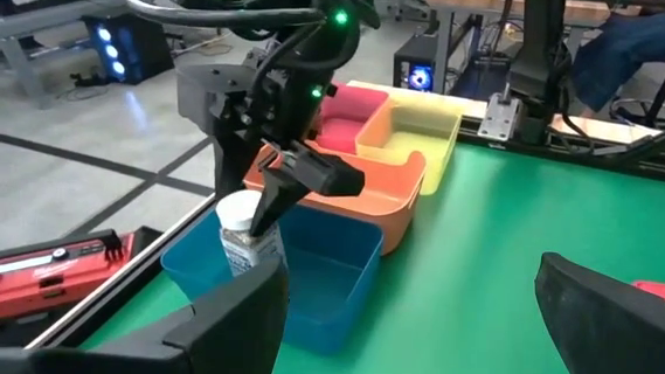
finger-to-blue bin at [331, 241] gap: 12.6 inches
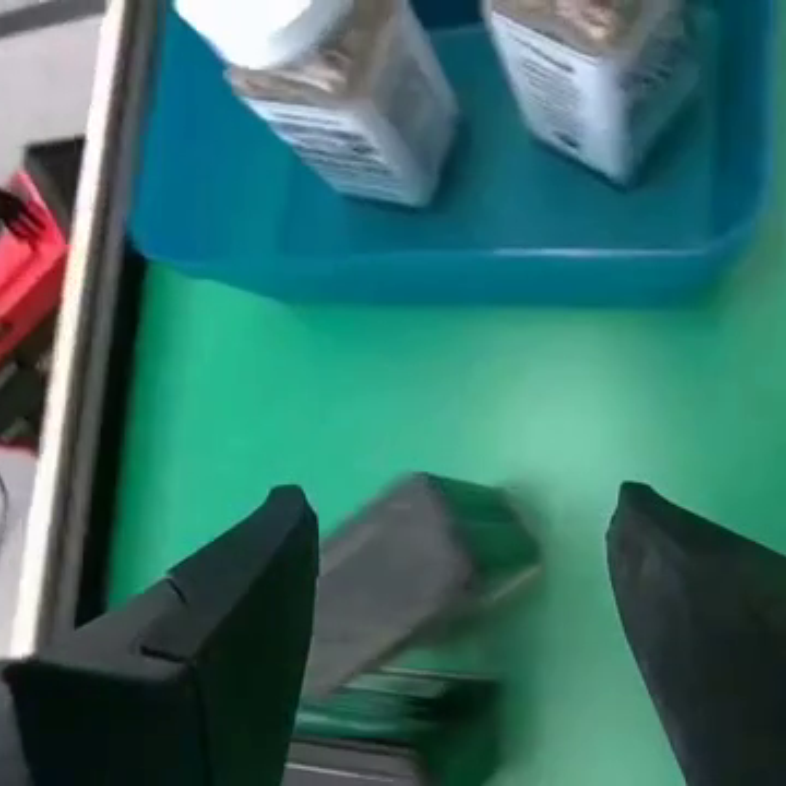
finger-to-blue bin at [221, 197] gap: 7.9 inches
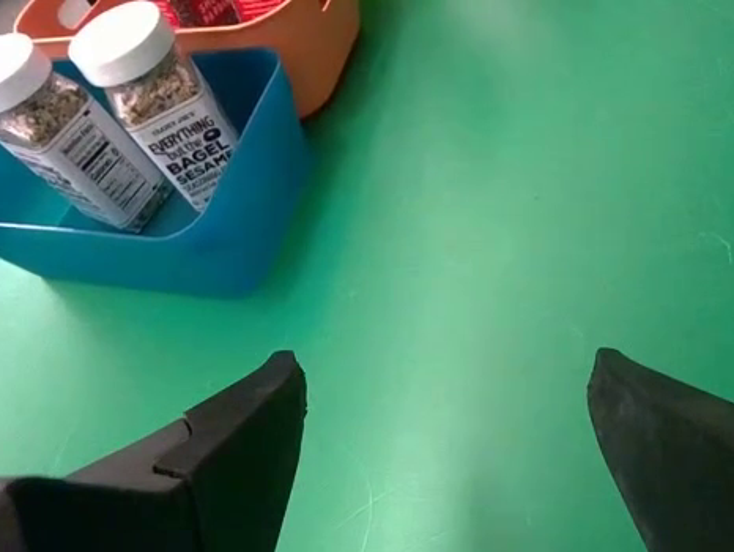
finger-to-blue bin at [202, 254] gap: 6.4 inches
